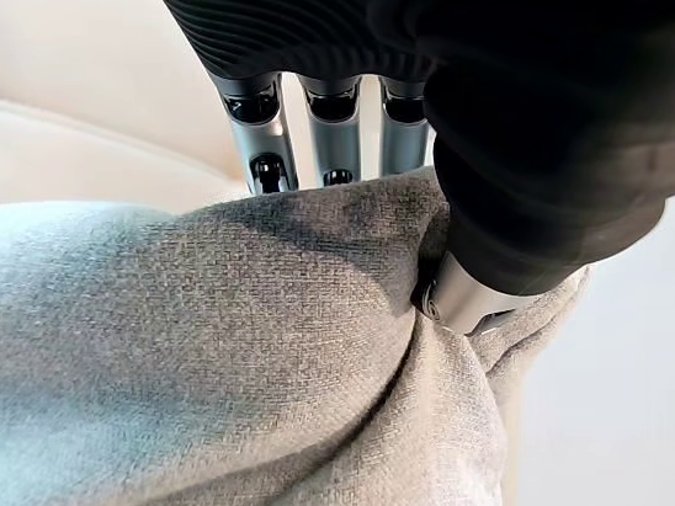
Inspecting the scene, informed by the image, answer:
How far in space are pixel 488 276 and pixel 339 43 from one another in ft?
0.184

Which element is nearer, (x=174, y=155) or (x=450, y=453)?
(x=450, y=453)

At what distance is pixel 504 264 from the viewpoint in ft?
0.228

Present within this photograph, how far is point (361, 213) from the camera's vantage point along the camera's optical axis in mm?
78

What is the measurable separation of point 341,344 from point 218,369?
2.3 centimetres

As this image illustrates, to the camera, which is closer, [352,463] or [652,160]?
[652,160]

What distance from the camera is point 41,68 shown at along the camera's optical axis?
337 mm

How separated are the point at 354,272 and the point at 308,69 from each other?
0.164ft

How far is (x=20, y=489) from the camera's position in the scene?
0.081 metres

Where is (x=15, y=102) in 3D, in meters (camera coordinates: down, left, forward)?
(-0.117, 0.250, 0.326)

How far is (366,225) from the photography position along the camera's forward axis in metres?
0.077

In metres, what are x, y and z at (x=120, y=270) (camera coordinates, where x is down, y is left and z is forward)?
(0.003, 0.039, 0.074)

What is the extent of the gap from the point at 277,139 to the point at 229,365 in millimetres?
91

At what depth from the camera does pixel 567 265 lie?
0.212ft

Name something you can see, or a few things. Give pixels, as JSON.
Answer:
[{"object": "grey fabric", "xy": [213, 376]}]

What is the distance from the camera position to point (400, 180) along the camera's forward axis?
0.084 metres

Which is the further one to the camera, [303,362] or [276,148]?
[276,148]

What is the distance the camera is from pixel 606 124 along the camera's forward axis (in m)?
0.044
